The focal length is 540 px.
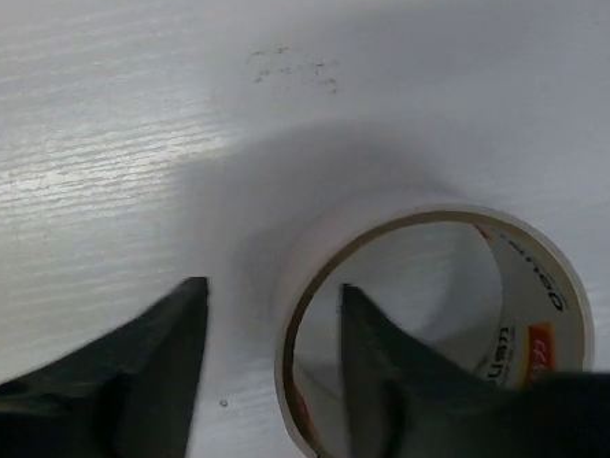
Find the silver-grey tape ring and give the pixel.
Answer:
(532, 313)

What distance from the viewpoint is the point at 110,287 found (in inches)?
6.93

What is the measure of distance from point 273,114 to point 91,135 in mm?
57

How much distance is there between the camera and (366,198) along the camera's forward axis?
0.17 metres

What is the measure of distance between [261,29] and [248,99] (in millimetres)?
21

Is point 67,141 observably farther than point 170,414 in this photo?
Yes

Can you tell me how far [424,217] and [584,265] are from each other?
0.08 m

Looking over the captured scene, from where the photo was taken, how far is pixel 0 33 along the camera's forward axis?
0.16m

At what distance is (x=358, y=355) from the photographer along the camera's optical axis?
9.1 centimetres

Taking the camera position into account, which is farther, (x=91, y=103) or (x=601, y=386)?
(x=91, y=103)

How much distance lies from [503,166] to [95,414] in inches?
6.01

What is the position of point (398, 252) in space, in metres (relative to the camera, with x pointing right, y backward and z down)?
(0.031, -0.182, 0.008)

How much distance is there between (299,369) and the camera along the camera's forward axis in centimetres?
18.5

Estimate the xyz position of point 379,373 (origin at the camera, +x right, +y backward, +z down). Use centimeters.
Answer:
(1.2, -8.6, 2.3)

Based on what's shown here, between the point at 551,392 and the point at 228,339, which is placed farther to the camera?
the point at 228,339

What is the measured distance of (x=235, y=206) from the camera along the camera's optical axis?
0.572ft

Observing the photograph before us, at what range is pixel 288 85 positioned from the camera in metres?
0.17

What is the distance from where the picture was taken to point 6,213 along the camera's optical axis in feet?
0.55
